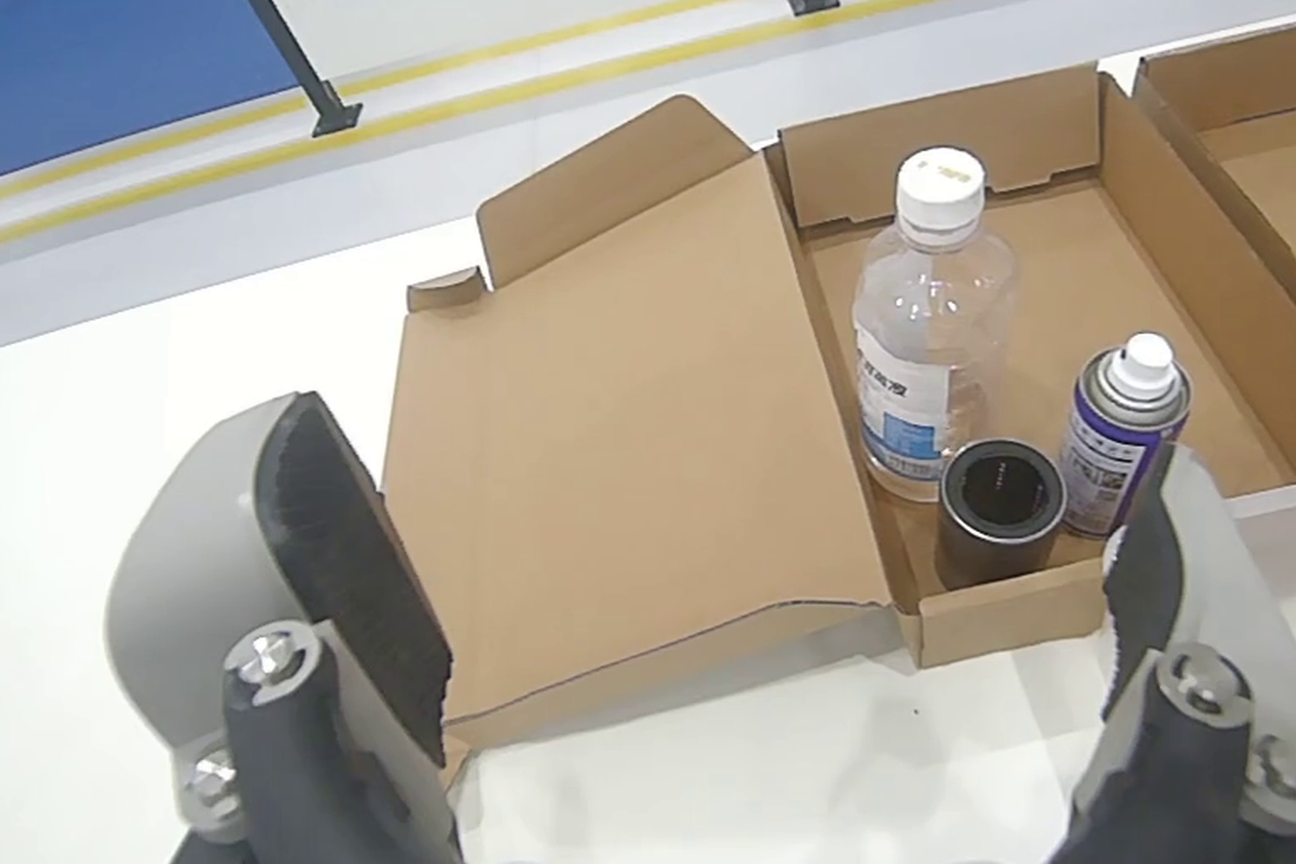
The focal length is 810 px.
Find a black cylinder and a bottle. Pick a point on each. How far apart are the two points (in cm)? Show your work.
Black cylinder: pixel (1004, 484), depth ≈ 34.1 cm
Bottle: pixel (937, 281), depth ≈ 29.8 cm
Gap across the image ≈ 8.8 cm
Depth gap = 34.1 - 29.8 = 4.3 cm
Distance = √(gap across the image² + depth gap²) = √(8.8² + 4.3²) = 9.8 cm
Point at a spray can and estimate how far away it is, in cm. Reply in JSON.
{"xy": [1132, 391], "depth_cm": 30.9}
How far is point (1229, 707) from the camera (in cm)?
8.1
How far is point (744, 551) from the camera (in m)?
0.352
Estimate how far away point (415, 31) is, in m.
2.285
